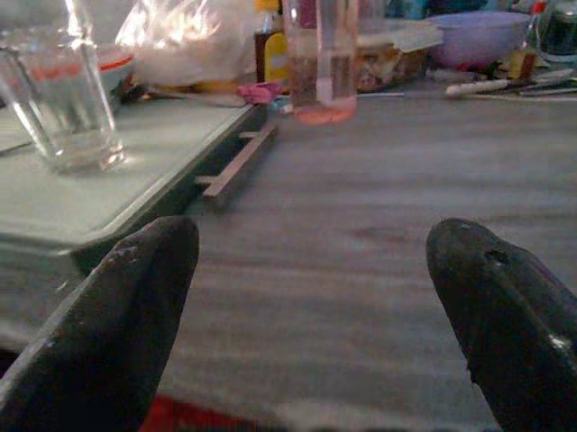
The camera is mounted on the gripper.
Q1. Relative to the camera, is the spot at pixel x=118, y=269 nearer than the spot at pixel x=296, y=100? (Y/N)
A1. Y

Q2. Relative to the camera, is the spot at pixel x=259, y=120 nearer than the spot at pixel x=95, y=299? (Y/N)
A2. N

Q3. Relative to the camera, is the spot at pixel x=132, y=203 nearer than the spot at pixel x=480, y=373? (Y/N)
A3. N

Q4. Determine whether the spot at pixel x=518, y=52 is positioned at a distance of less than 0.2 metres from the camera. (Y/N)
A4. N

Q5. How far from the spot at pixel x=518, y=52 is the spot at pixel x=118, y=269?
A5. 0.514 metres

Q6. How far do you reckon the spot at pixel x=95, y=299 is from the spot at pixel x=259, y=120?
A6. 0.340 metres

